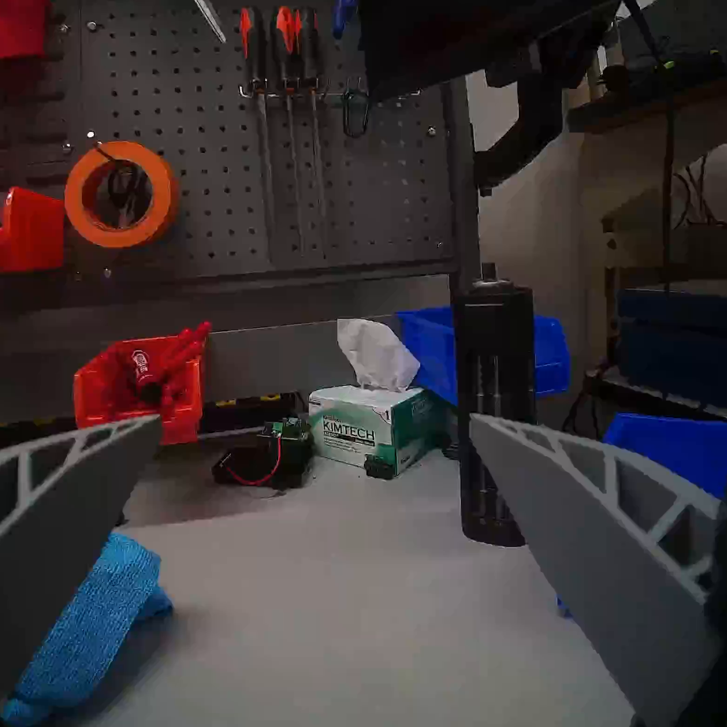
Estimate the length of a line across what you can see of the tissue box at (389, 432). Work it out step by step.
Physical size: about 15.5 cm
Edge pixels: (312, 430), (443, 434)
Apparent size = sqrt((443 - 312)^2 + (434 - 430)^2) = 131 px
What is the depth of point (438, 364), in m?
0.460
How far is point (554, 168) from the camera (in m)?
0.747
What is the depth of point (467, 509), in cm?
34.7
